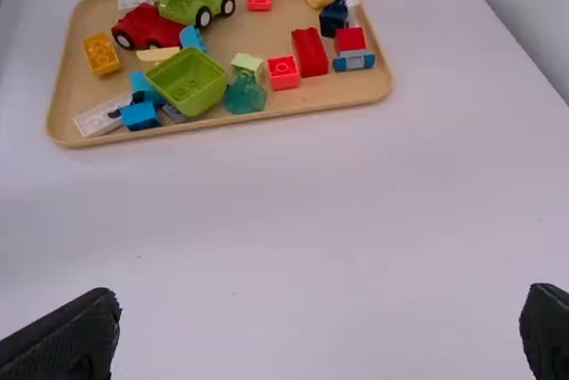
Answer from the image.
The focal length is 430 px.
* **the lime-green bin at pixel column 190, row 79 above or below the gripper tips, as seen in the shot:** Above
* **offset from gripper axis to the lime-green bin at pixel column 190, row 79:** 6 inches left / 2 inches down
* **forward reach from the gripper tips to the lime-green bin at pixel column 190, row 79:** 15 inches
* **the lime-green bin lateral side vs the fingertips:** Left
